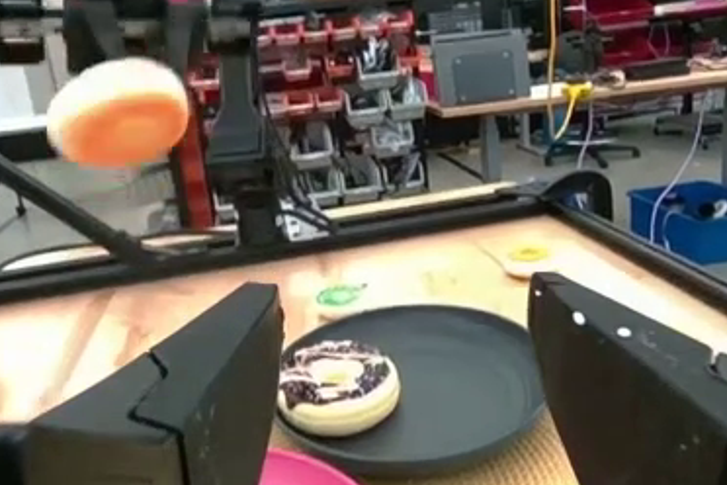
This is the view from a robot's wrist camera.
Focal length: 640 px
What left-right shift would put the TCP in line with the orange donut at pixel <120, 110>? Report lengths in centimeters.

left 14.0cm

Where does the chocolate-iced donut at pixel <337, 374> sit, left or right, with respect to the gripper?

left

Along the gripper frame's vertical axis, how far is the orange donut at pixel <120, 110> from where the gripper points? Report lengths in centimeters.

down 2.8cm

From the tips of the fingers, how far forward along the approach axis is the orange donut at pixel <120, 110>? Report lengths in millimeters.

254mm

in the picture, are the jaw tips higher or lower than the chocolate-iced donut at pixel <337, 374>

higher

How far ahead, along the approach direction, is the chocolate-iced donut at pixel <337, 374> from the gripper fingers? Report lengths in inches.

10.0in

